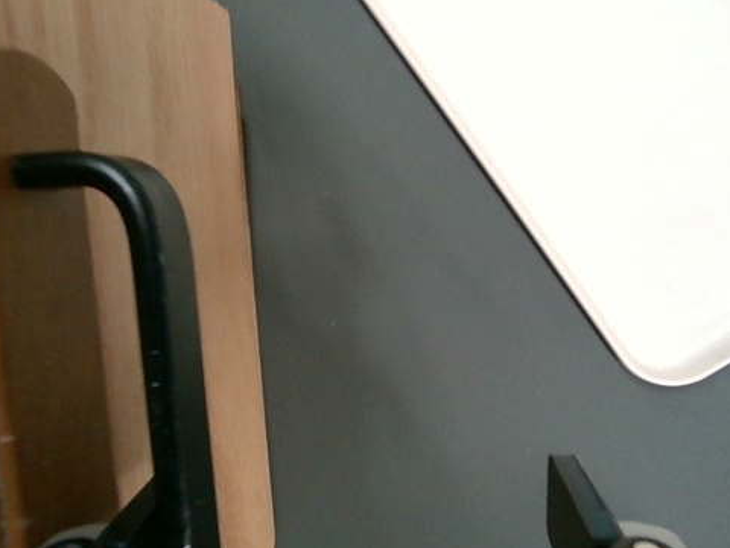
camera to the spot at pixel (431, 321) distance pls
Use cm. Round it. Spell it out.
thirty-nine centimetres
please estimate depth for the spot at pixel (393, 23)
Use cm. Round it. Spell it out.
thirty-seven centimetres
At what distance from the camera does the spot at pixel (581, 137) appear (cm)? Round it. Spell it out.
thirty-five centimetres
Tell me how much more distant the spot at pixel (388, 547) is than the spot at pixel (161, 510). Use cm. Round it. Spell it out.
thirty centimetres
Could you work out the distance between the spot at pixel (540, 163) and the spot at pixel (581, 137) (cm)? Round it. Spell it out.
three centimetres
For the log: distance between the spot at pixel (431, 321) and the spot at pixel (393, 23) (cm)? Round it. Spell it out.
nineteen centimetres
